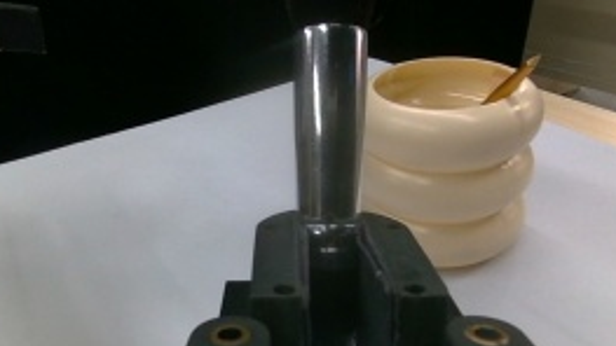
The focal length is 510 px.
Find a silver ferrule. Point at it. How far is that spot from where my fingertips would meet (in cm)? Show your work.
Where the fingertips would meet: at (323, 253), depth ≈ 11.2 cm
Silver ferrule: at (329, 80), depth ≈ 8.0 cm
Forward = object depth − fingertip depth = 8.0 − 11.2 = -3.2 cm
Right of the fingertips ≈ -0.2 cm
Down from the fingertips ≈ -2.9 cm
Straight-line distance = √(forward² + right² + down²) = √((-3.2)² + (-0.2)² + (-2.9)²) = 4.3 cm
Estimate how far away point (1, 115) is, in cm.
83.2
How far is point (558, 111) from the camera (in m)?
0.492
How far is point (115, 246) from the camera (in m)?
0.355
